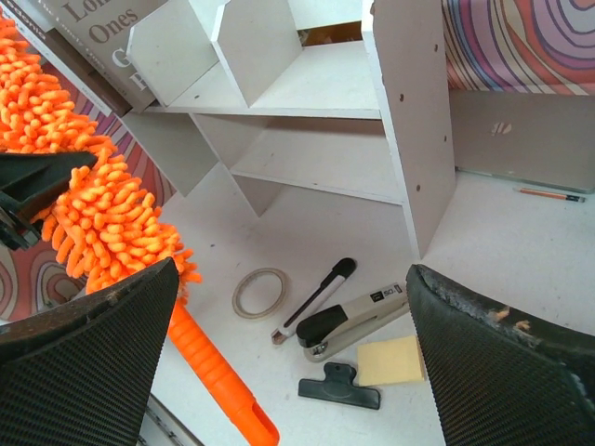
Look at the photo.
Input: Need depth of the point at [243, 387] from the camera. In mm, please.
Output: 272mm
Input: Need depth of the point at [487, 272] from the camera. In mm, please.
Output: 469mm
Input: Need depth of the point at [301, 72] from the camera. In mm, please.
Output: 474mm
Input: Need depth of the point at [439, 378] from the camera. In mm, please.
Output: 117mm
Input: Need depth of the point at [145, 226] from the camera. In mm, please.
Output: 311mm
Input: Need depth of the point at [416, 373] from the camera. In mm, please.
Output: 411mm
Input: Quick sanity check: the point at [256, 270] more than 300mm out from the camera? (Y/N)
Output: Y
